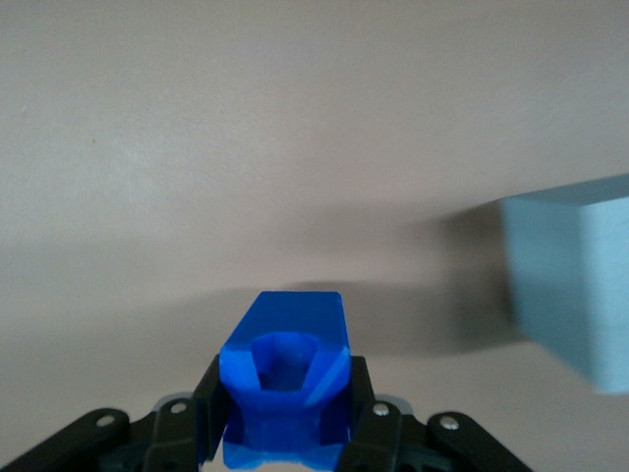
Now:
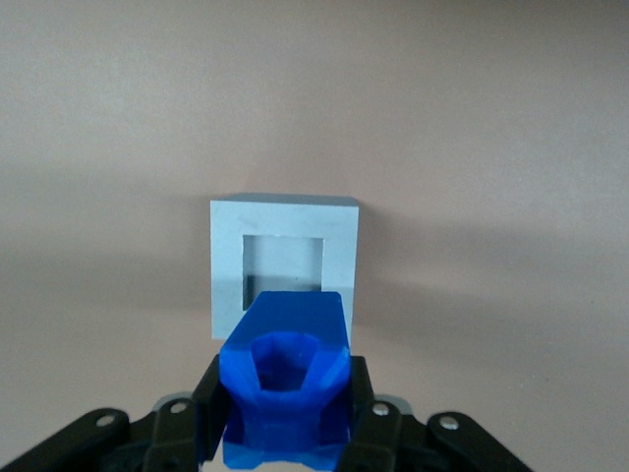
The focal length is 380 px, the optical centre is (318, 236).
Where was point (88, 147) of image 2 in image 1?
[300, 184]
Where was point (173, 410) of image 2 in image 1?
on the gripper
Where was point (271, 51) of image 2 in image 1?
[509, 18]
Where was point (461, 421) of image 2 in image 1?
on the gripper
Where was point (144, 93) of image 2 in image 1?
[361, 104]
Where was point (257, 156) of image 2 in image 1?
[510, 150]
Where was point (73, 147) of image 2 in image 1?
[280, 189]
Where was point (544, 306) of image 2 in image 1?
out of view
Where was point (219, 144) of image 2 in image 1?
[461, 145]
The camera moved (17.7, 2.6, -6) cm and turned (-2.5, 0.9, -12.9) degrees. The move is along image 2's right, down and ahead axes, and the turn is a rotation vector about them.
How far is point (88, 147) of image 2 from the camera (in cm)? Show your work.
Match in image 1: (300, 184)
Lens distortion: small
With the camera's turn undone = (300, 184) rotated by (2.5, -0.9, 12.9) degrees = (308, 164)
Parallax in x = 308 − 88 = 220 px
Pixels from centre = 308 − 318 = -10 px
Depth = (focal length × move right − pixels from centre × move ahead) ÷ parallax = (380 × 17.7 − (-10) × (-6)) ÷ 220 = (6726 − 60) ÷ 220 = 6666 ÷ 220 = 30.3 cm
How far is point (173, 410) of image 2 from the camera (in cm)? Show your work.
Match in image 1: it moves with the camera, so can't triangulate
Depth ≈ 10.5 cm
